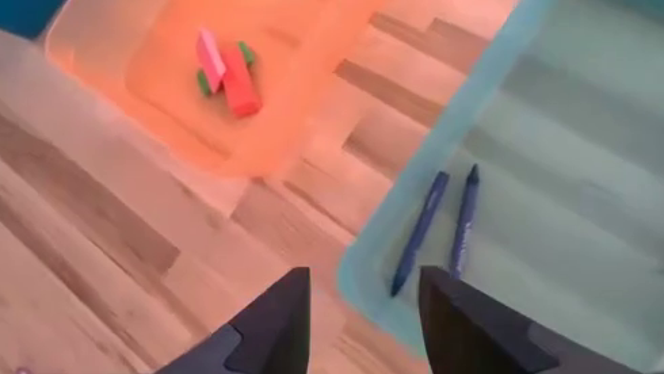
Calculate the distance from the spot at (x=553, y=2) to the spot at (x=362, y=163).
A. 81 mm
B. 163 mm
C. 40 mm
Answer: B.
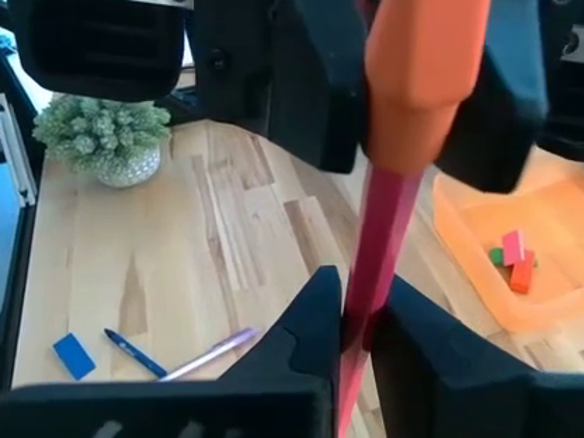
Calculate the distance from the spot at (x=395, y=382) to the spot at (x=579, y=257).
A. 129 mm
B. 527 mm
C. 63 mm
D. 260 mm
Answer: B.
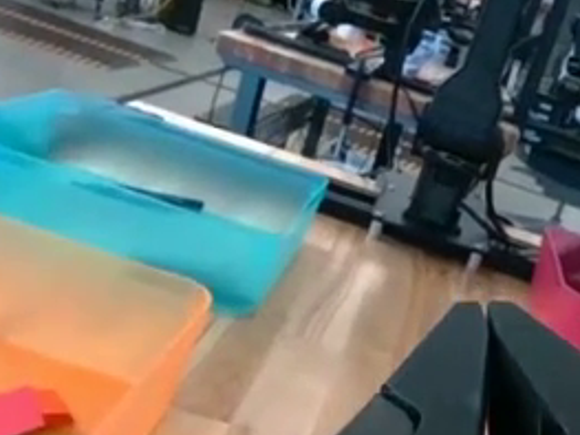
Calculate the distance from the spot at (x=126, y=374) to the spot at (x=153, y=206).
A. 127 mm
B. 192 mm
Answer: A.
